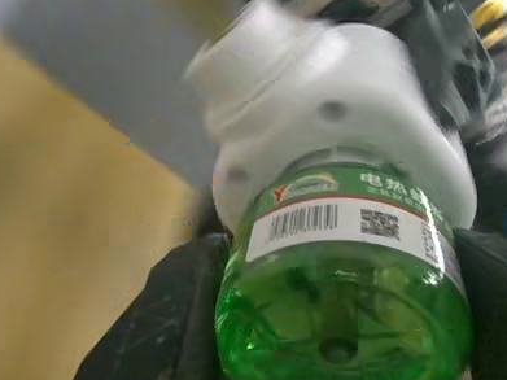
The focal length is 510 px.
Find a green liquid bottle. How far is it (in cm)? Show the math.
Location: (340, 315)
Opposite edges: (219, 291), (463, 291)
Apparent size = 463 − 219 = 244 px
Real size ≈ 3.6 cm
Distance from the camera = focal length × real size ÷ apparent size = 510 × 3.6 ÷ 244 = 7.5 cm
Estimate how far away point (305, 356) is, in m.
0.080
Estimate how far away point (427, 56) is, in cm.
12.6
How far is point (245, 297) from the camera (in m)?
0.074
